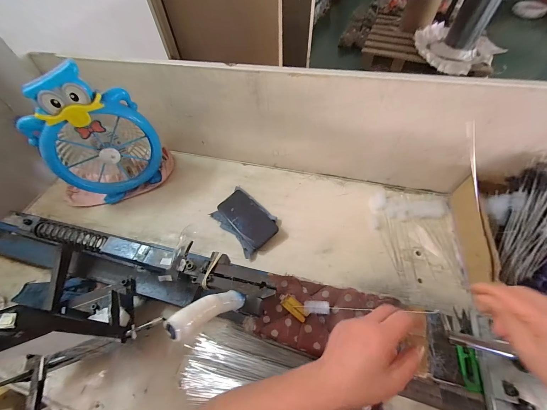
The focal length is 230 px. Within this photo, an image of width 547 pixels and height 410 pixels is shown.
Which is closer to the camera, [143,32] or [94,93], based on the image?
[94,93]

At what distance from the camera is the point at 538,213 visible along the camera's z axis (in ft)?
1.461

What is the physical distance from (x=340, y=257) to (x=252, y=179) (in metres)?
0.317

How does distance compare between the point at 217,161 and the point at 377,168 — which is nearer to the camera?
the point at 377,168

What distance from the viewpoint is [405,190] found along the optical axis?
610 mm

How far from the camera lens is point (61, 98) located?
1.408ft

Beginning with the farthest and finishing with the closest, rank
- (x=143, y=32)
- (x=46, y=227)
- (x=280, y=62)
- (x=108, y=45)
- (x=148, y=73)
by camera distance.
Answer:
(x=280, y=62)
(x=143, y=32)
(x=108, y=45)
(x=148, y=73)
(x=46, y=227)

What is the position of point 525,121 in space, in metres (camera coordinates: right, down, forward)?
(0.461, -0.152, 0.424)

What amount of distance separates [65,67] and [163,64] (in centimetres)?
17.4

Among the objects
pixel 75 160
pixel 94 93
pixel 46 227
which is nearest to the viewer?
pixel 46 227

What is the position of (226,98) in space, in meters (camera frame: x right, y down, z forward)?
(-0.110, -0.252, 0.546)

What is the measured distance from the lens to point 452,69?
210.6 cm

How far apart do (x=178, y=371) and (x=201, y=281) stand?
0.695ft

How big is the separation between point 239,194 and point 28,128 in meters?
0.420

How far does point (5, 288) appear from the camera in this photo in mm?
518

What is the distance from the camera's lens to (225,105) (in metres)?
0.567

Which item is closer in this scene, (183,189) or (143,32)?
(183,189)

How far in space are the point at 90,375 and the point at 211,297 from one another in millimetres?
372

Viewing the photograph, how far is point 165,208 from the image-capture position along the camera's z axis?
1.979 feet

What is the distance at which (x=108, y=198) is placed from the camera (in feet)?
2.064

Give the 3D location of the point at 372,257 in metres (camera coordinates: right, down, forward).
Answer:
(0.221, 0.118, 0.518)

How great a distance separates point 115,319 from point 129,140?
1.579 feet

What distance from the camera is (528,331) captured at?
22.6 cm
